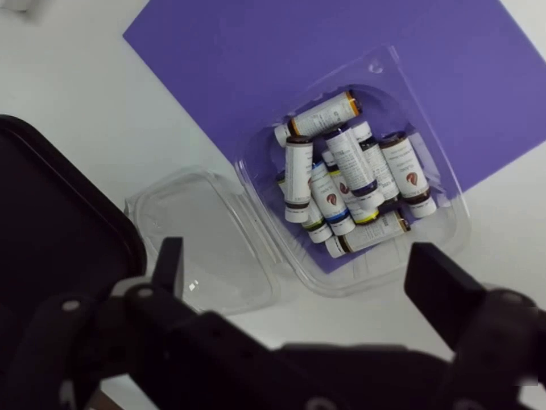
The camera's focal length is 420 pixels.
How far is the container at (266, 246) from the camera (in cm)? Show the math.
Real span: about 20.7 cm
Edges: (257, 123), (344, 295)
Span in pixels = sqrt((344 - 257)^2 + (295 - 123)^2) = 193 px
Distance = focal length * real span / span in pixels = 420 * 20.7 / 193 = 45.0 cm
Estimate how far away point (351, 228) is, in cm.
40.3
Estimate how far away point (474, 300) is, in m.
0.12
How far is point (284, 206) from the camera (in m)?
0.43
